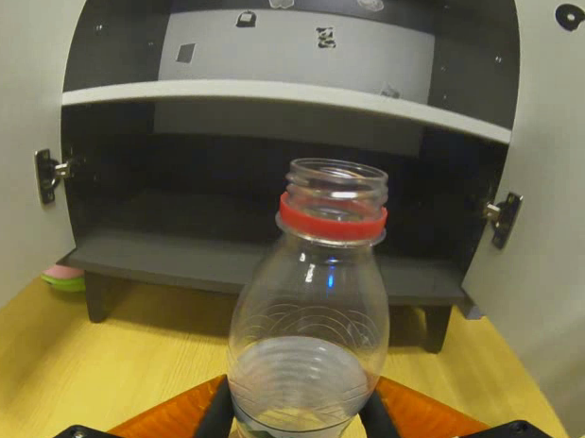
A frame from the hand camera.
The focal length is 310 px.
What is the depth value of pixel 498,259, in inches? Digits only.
9.3
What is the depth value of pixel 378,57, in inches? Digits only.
17.8
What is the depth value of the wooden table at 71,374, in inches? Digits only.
9.2
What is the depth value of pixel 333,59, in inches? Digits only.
18.1
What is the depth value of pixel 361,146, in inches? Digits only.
19.6
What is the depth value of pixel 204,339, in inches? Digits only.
13.3
